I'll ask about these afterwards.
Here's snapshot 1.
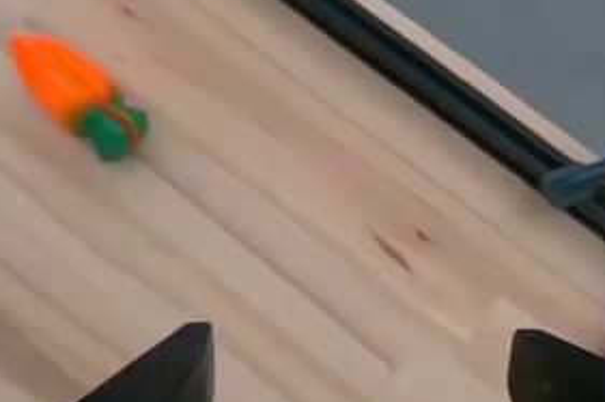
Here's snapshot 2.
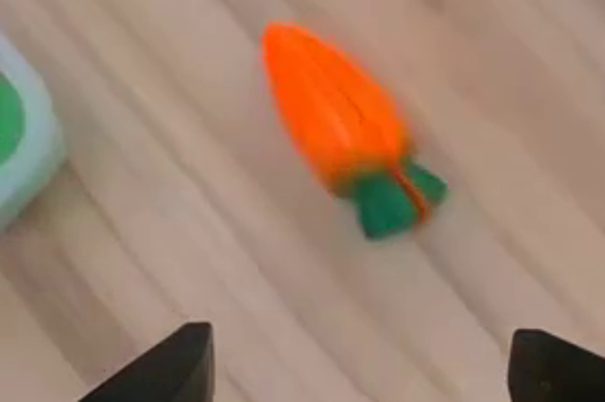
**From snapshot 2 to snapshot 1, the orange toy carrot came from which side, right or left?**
right

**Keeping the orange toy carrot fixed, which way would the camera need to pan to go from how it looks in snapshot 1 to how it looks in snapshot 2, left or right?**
left

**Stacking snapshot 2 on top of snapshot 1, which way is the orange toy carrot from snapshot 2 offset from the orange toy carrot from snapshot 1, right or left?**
right

